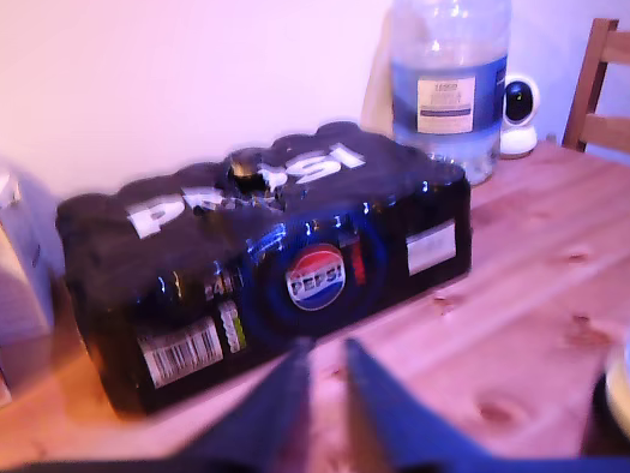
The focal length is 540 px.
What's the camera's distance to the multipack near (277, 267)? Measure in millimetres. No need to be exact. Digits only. 467
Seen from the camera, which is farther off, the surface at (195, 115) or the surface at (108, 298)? surface at (195, 115)
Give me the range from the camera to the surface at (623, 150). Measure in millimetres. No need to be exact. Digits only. 866
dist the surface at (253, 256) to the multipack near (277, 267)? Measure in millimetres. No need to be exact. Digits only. 24
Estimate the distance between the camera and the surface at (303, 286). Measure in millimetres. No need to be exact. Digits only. 484
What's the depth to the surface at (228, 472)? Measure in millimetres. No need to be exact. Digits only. 63
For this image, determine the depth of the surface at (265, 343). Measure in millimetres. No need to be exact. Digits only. 483
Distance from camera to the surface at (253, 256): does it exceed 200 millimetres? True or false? True.
